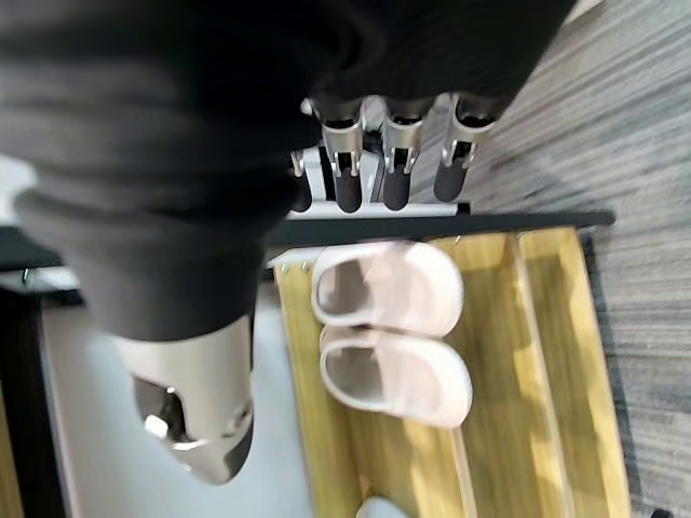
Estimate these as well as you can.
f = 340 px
How distant is pixel <611, 36> from pixel <308, 357>, in cm? Roughly is fine. Return JSON. -> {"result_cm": 65}
Tell me which of pixel <594, 125> and pixel <492, 158> is more distant from the lens. Return JSON. -> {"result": "pixel <492, 158>"}
farther from camera: pixel <417, 469> than pixel <393, 205>? Return JSON. -> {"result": true}
What's the depth to pixel <611, 36>, in cm? Roughly is fine. Return JSON. -> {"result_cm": 49}
